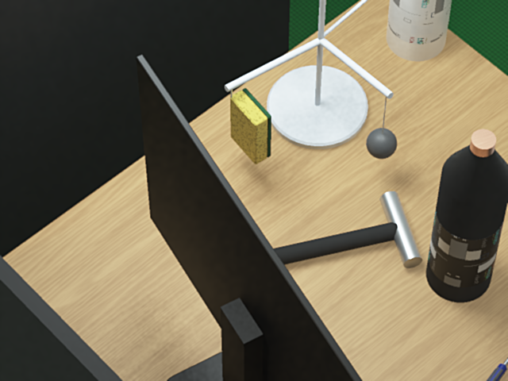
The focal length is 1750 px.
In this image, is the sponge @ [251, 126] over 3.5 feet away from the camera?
yep

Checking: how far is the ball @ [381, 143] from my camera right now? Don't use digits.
eight feet

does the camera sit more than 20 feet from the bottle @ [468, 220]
nope

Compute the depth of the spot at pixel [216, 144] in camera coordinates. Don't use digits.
eight feet

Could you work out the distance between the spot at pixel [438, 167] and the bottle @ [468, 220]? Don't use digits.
one foot

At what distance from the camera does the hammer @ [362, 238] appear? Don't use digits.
eight feet

